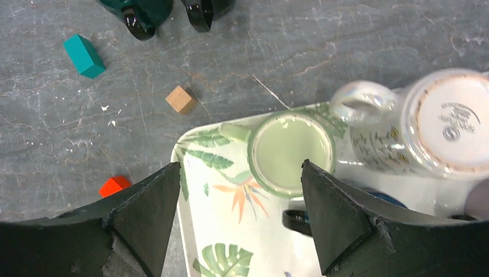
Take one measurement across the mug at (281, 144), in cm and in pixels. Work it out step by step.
True size ≈ 7.5 cm
Endpoints: (250, 168), (316, 119)
Size in the image = sqrt((316 - 250)^2 + (168 - 119)^2) = 82 px
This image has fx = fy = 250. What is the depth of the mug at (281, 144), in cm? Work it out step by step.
Distance from the camera = focal length * true size / size in the image = 250 * 7.5 / 82 = 22.9 cm
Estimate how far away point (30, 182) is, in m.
0.35
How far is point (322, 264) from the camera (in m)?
0.11
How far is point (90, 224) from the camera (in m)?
0.06
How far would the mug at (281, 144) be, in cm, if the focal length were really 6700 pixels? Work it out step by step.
Distance from the camera = focal length * true size / size in the image = 6700 * 7.5 / 82 = 612.8 cm
